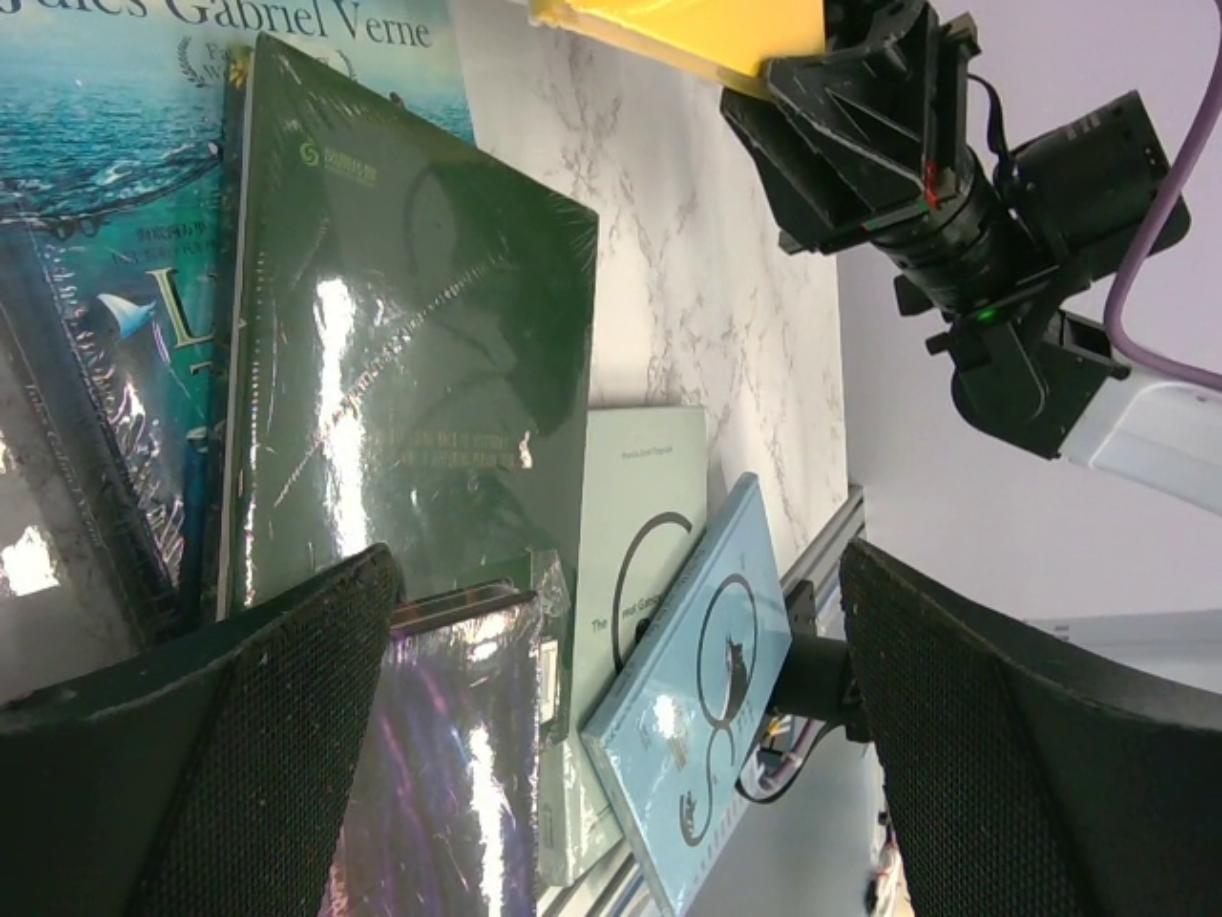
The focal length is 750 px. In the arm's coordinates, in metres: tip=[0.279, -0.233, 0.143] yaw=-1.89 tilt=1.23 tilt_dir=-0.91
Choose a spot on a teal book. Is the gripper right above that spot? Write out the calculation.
Teal book: at (646, 453)
Going straight down, the gripper lands at: (323, 536)
Offset right in the image ≈ 0.208 m
Offset up in the image ≈ 0.028 m
Image right, in the arm's axes = (cos(yaw), sin(yaw)) = (cos(-1.89), sin(-1.89)) = (-0.314, -0.949)
Image up, in the arm's axes = (-sin(yaw), cos(yaw)) = (0.949, -0.314)
Move = offset right · image right + offset up · image up = 0.208 · (-0.314, -0.949) + 0.028 · (0.949, -0.314) = (-0.039, -0.206) m
New position = tip + move = (0.279, -0.233) + (-0.039, -0.206) = (0.240, -0.439) m
Length of the move = √((-0.039)² + (-0.206)²) = 0.210 m
Lined up (within 0.02 m)? 0.210 ≥ 0.02, so no
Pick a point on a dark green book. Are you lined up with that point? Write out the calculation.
Dark green book: at (413, 314)
Going straight down, the gripper lands at: (323, 536)
Offset right in the image ≈ 0.027 m
Offset up in the image ≈ 0.065 m
Image right, in the arm's axes = (cos(yaw), sin(yaw)) = (cos(-1.89), sin(-1.89)) = (-0.314, -0.949)
Image up, in the arm's axes = (-sin(yaw), cos(yaw)) = (0.949, -0.314)
Move = offset right · image right + offset up · image up = 0.027 · (-0.314, -0.949) + 0.065 · (0.949, -0.314) = (0.053, -0.046) m
New position = tip + move = (0.279, -0.233) + (0.053, -0.046) = (0.332, -0.279) m
Length of the move = √(0.053² + (-0.046)²) = 0.070 m
Lined up (within 0.02 m)? 0.070 ≥ 0.02, so no
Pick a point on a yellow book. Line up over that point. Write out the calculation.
Yellow book: at (718, 39)
Going straight down, the gripper lands at: (323, 536)
Offset right in the image ≈ 0.098 m
Offset up in the image ≈ 0.161 m
Image right, in the arm's axes = (cos(yaw), sin(yaw)) = (cos(-1.89), sin(-1.89)) = (-0.314, -0.949)
Image up, in the arm's axes = (-sin(yaw), cos(yaw)) = (0.949, -0.314)
Move = offset right · image right + offset up · image up = 0.098 · (-0.314, -0.949) + 0.161 · (0.949, -0.314) = (0.122, -0.144) m
New position = tip + move = (0.279, -0.233) + (0.122, -0.144) = (0.401, -0.377) m
Length of the move = √(0.122² + (-0.144)²) = 0.189 m
Already lined up (within 0.02 m)? 0.189 ≥ 0.02, so no
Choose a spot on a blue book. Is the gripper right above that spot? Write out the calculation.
Blue book: at (669, 736)
Going straight down, the gripper lands at: (323, 536)
Offset right in the image ≈ 0.218 m
Offset up in the image ≈ -0.121 m
Image right, in the arm's axes = (cos(yaw), sin(yaw)) = (cos(-1.89), sin(-1.89)) = (-0.314, -0.949)
Image up, in the arm's axes = (-sin(yaw), cos(yaw)) = (0.949, -0.314)
Move = offset right · image right + offset up · image up = 0.218 · (-0.314, -0.949) + (-0.121) · (0.949, -0.314) = (-0.183, -0.169) m
New position = tip + move = (0.279, -0.233) + (-0.183, -0.169) = (0.096, -0.402) m
Length of the move = √((-0.183)² + (-0.169)²) = 0.249 m
Lined up (within 0.02 m)? 0.249 ≥ 0.02, so no
